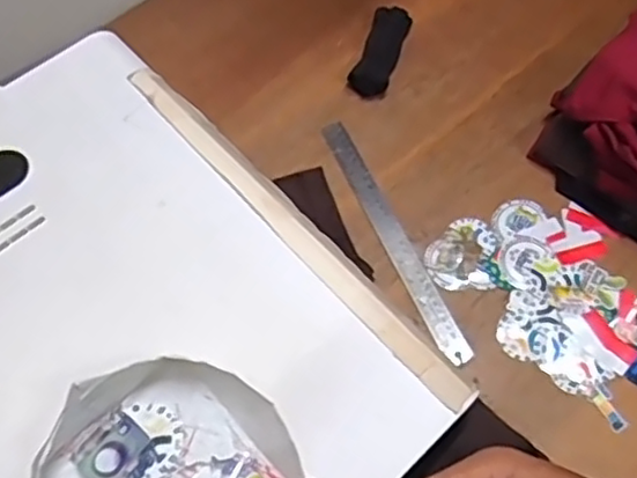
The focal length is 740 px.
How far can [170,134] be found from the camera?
67.9 centimetres

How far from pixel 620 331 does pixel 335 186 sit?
0.349m

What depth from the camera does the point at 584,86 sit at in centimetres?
75.3

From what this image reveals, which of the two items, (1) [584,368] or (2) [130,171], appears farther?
(1) [584,368]

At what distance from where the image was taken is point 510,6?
3.101 ft

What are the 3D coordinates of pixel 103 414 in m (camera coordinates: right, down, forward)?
(-0.157, 0.129, 0.569)

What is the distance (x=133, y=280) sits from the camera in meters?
0.639

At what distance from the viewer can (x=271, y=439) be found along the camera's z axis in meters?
0.538

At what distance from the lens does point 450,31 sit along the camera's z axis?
3.066ft

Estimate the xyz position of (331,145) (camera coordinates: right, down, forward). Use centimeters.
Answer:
(1.6, -11.1, 87.0)

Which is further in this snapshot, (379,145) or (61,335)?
(379,145)

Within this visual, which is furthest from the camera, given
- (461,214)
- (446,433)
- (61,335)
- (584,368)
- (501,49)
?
(501,49)

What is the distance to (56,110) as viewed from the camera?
69.5cm

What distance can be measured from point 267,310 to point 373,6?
0.507 m

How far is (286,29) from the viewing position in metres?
0.967

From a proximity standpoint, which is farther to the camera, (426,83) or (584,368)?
(426,83)

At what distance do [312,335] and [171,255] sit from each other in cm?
14.0

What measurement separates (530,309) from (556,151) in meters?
0.184

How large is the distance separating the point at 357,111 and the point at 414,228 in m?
0.168

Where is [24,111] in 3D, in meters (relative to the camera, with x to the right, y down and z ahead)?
(-0.263, -0.115, 0.695)

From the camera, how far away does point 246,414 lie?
55.3 centimetres

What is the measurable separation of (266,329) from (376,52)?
0.432 m

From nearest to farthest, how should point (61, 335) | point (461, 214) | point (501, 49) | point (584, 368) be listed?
point (61, 335) → point (584, 368) → point (461, 214) → point (501, 49)
